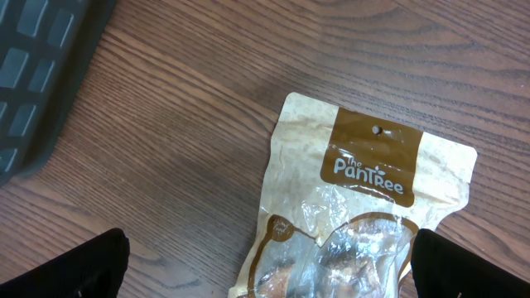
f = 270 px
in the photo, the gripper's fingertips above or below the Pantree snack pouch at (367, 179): below
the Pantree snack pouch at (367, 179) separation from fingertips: 13 centimeters
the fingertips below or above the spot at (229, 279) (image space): above
